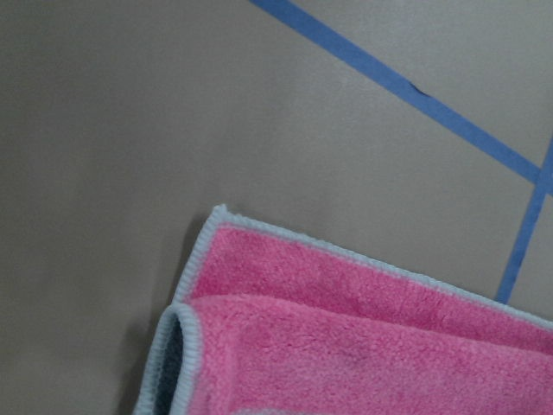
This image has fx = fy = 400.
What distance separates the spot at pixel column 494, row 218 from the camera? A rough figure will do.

Roughly 0.22 metres from the viewpoint.

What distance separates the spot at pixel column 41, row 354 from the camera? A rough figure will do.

Roughly 0.15 metres from the viewpoint.

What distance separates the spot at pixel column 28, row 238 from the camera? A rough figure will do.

Roughly 0.15 metres from the viewpoint.

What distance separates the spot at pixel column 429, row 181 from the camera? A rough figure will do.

Roughly 0.21 metres from the viewpoint.

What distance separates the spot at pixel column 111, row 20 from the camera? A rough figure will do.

Roughly 0.16 metres from the viewpoint.

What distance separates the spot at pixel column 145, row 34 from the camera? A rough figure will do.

Roughly 0.16 metres from the viewpoint.

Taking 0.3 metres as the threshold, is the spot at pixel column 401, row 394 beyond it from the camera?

no

